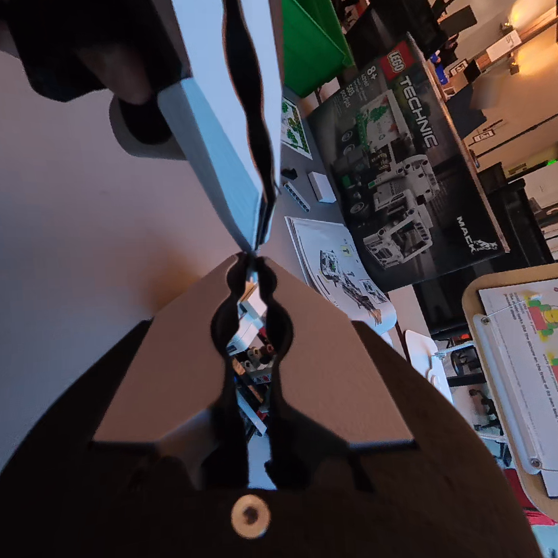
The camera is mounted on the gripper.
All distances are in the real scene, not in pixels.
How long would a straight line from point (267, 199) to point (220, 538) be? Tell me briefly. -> Looks like 11.5 cm.
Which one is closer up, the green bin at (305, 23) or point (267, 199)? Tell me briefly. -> Point (267, 199) is closer.
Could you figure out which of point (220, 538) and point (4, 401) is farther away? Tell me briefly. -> Point (4, 401) sits farther back.
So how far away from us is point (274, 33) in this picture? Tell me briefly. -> Around 13.7 cm.
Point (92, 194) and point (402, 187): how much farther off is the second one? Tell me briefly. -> 29.3 cm behind.
